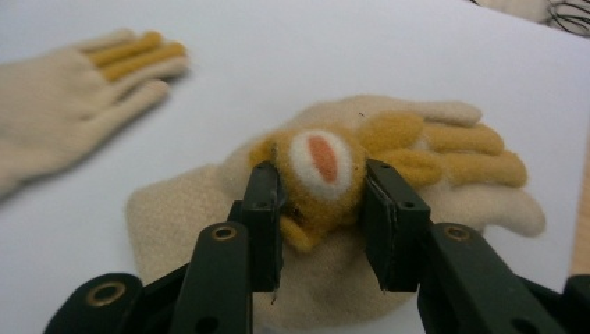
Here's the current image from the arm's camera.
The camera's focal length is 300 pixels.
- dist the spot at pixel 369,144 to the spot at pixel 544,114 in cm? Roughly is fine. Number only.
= 22
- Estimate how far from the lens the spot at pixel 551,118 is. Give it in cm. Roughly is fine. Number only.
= 24
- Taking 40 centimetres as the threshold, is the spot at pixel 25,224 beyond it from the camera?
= No
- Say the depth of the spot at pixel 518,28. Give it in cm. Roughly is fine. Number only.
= 31
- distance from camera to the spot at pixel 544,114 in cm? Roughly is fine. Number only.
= 25
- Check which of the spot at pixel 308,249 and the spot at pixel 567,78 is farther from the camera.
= spot at pixel 567,78
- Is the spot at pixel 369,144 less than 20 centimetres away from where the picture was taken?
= Yes
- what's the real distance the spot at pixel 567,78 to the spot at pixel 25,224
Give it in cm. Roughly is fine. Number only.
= 43
